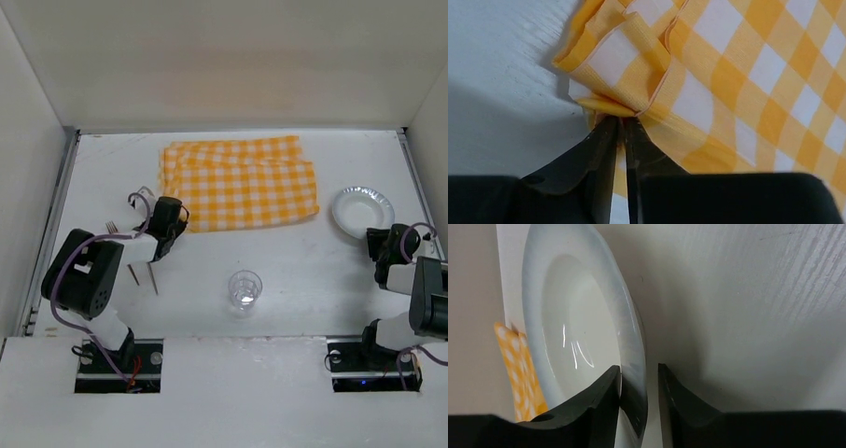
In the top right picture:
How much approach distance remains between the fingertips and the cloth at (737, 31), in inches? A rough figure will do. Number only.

2

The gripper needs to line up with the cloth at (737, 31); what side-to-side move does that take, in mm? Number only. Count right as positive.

63

